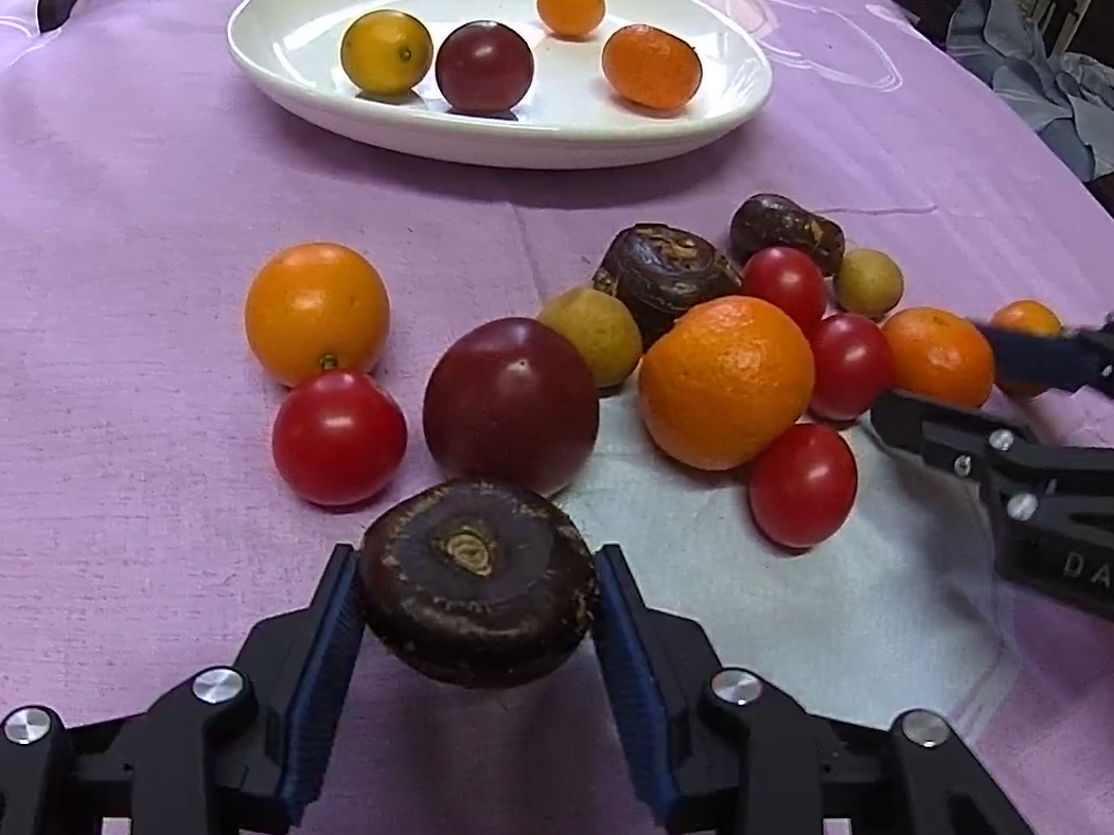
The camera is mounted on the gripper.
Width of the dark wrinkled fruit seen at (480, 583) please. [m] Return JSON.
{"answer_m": 0.040}
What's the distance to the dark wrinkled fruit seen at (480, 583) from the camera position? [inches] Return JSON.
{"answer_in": 4.1}
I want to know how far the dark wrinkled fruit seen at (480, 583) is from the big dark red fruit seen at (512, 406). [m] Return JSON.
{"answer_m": 0.043}
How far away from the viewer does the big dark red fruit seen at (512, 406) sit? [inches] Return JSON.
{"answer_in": 5.3}
